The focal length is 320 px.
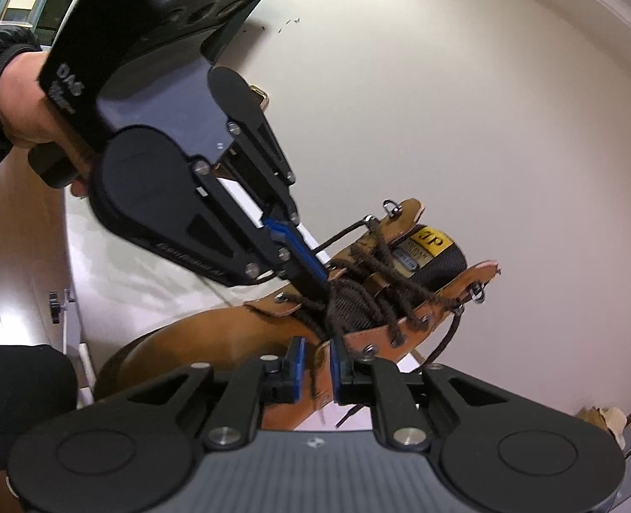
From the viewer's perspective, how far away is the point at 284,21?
82.30 inches

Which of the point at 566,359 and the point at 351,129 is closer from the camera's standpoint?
the point at 566,359

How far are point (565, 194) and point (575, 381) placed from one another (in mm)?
1120

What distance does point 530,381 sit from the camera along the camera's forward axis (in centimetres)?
147.2

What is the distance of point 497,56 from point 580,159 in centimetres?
77.8

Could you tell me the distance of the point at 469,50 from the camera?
1.461 m

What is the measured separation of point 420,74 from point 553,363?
1.938 meters

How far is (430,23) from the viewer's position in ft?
5.058

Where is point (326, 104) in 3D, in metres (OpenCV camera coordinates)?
(0.073, -1.052, 1.999)

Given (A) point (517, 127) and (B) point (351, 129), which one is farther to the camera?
(B) point (351, 129)

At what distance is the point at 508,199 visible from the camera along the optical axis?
4.930 ft

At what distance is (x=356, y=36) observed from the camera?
1.807 metres

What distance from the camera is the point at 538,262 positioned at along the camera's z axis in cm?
144.0

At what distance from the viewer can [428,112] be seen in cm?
167.0

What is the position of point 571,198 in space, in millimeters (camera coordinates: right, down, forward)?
(1411, -349, 1300)

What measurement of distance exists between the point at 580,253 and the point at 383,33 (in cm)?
184.5
